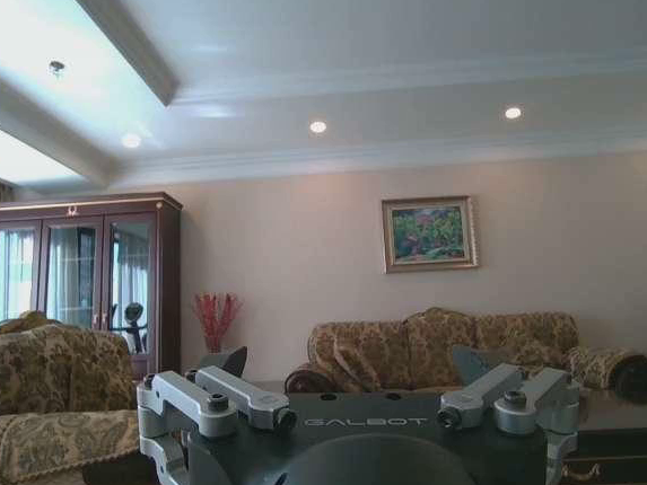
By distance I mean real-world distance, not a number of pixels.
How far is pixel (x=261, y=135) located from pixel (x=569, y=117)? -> Roughly 2.41 meters.
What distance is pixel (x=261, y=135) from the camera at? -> Roughly 3.52 meters.
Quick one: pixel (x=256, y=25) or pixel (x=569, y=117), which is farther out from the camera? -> Pixel (x=569, y=117).
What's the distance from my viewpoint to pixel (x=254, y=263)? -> Roughly 3.68 meters.
